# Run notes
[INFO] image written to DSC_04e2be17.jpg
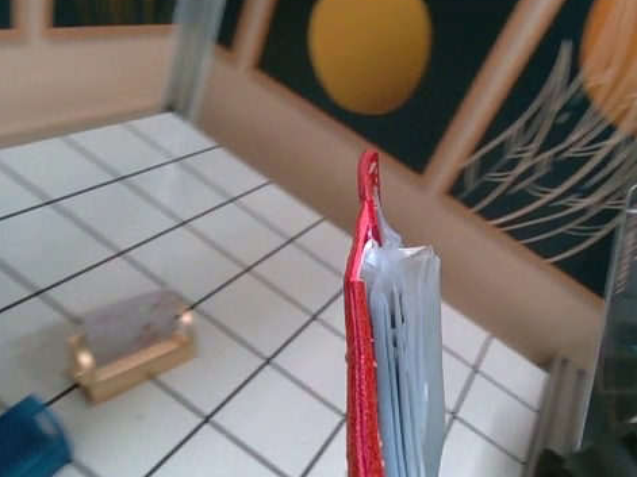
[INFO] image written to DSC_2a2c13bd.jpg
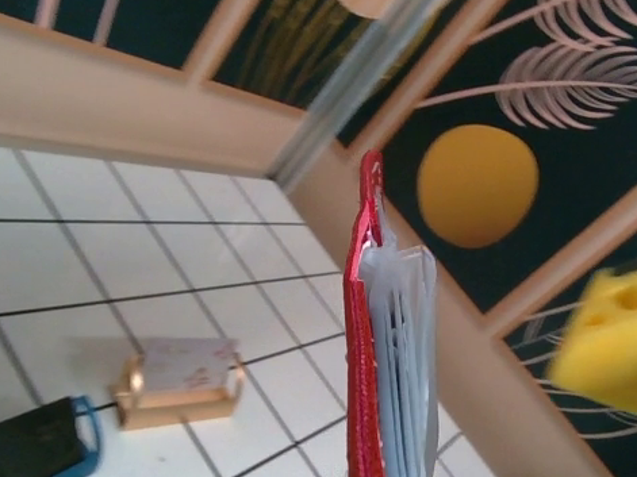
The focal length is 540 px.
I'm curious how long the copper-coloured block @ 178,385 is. About 11.3 cm.
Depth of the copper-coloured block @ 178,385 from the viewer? About 45.3 cm.
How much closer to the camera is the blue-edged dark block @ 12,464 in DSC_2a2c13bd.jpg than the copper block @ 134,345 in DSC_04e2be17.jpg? 15.2 cm.
